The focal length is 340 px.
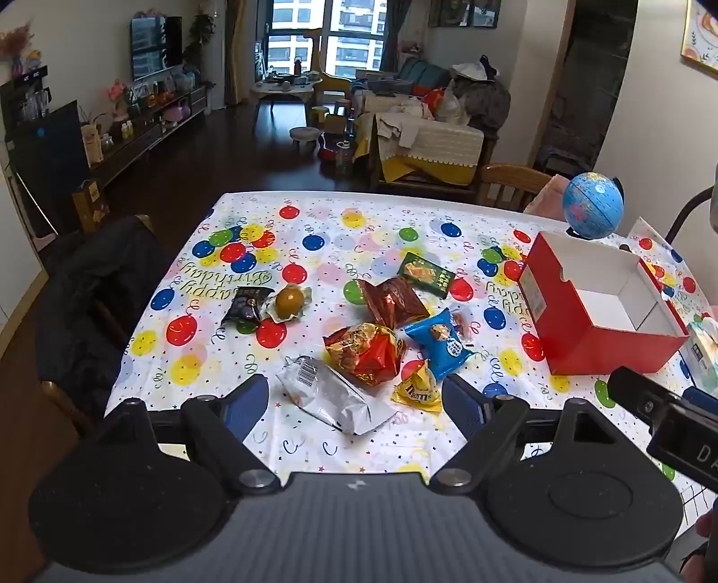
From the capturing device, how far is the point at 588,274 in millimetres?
538

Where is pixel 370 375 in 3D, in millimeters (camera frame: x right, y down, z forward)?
(16, 82, 356)

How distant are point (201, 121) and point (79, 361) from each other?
13.478ft

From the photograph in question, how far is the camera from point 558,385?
403 mm

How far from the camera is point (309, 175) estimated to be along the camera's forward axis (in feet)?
7.972

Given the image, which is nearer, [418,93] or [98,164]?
[98,164]

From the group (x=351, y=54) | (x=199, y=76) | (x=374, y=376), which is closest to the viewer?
(x=374, y=376)

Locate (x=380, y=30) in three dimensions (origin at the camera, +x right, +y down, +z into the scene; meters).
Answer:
(0.354, -3.782, 3.607)

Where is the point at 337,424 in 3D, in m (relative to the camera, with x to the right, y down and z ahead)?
(-0.020, 0.135, 0.346)

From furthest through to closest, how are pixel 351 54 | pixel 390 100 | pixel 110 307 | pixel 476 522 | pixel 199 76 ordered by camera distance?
pixel 351 54 → pixel 199 76 → pixel 390 100 → pixel 110 307 → pixel 476 522

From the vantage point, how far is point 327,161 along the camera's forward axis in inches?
102.99

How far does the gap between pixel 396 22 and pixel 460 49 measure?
1.844 meters

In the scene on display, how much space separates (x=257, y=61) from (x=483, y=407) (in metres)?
5.221

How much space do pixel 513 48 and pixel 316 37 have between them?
125.47 inches

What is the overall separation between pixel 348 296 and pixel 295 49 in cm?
491.7

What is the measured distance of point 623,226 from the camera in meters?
0.968

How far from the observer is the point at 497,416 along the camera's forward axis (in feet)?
0.282

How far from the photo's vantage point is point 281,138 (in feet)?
9.768

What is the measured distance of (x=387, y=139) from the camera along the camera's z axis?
6.281 ft

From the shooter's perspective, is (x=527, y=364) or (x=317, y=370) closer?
(x=317, y=370)

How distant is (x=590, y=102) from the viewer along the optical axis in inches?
119.38

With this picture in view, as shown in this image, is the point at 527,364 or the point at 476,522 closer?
the point at 476,522

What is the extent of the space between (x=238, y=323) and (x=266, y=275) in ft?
0.339
